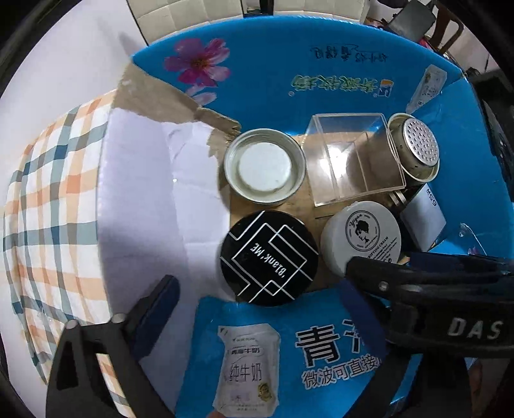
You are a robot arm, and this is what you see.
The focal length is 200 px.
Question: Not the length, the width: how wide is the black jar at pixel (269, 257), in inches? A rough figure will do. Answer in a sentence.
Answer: The black jar at pixel (269, 257) has a width of 3 inches.

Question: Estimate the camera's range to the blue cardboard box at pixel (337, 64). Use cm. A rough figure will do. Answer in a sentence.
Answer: The distance between the lens and the blue cardboard box at pixel (337, 64) is 11 centimeters.

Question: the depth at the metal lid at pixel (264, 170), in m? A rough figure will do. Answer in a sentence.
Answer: The metal lid at pixel (264, 170) sits 0.15 meters from the camera.

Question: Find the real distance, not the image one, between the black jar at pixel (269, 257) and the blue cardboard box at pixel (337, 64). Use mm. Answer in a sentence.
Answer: The 3D distance between the black jar at pixel (269, 257) and the blue cardboard box at pixel (337, 64) comes to 161 millimeters.

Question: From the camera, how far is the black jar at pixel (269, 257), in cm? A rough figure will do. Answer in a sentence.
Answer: The black jar at pixel (269, 257) is at a depth of 14 centimeters.

